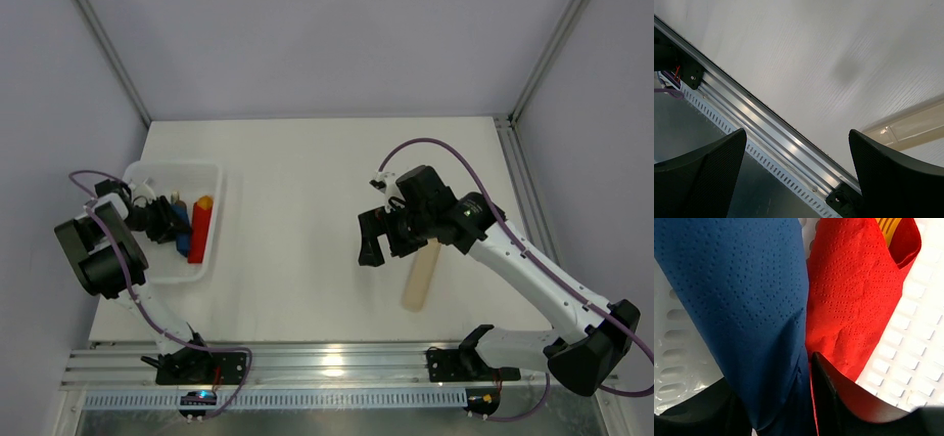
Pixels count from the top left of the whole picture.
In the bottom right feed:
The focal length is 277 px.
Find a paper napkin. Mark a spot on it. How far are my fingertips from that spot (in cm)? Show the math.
Where the fingertips would meet: at (782, 356), depth ≈ 14.9 cm
Paper napkin: at (725, 271), depth ≈ 7.5 cm
Ahead = object depth - fingertip depth = 7.5 - 14.9 = -7.4 cm
Right of the fingertips ≈ -1.4 cm
Down from the fingertips ≈ -3.2 cm
Straight-line distance = √(ahead² + right² + down²) = √((-7.4)² + (-1.4)² + (-3.2)²) = 8.2 cm
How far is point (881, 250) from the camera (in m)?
0.13
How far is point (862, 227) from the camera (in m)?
0.12
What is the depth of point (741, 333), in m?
0.08
